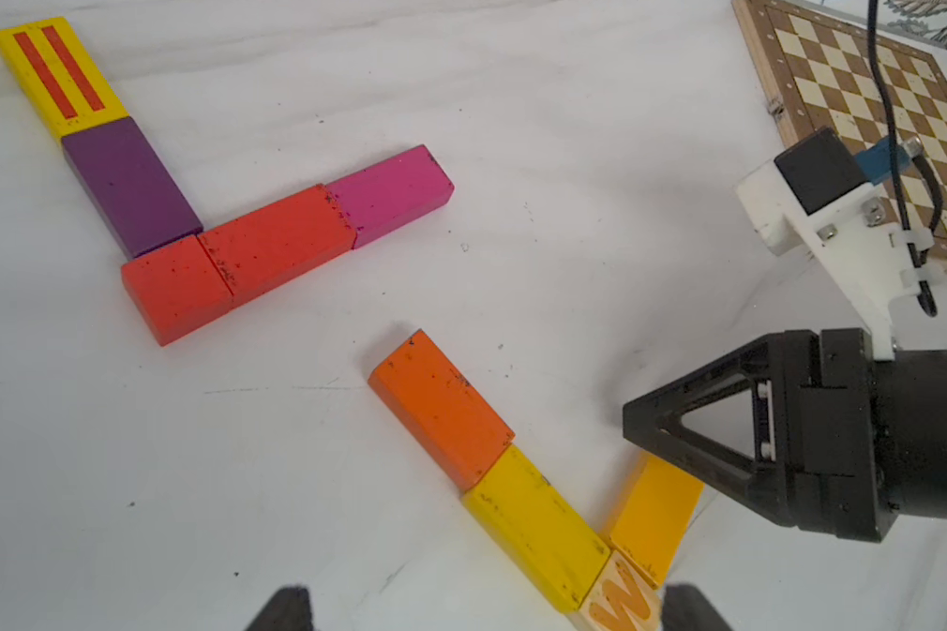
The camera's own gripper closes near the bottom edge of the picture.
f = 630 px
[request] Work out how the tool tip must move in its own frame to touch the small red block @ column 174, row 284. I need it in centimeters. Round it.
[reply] In the end effector's own frame, reaching the small red block @ column 174, row 284 takes a move of 12 cm left, 3 cm down and 15 cm forward.
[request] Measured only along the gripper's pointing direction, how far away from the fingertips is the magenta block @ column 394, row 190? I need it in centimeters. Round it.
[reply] Measured along the approach axis, the fingertips are short of the magenta block @ column 394, row 190 by 22 cm.
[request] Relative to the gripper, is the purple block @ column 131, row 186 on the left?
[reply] yep
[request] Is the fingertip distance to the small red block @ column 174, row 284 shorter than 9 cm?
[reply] nope
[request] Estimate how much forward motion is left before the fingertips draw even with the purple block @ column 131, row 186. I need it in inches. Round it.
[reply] Along where the gripper points, the separation between its tips and the purple block @ column 131, row 186 is 7 in.
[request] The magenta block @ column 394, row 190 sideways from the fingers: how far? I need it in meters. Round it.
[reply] Centering the tool tip on the magenta block @ column 394, row 190 calls for a sideways translation of 0.05 m left.
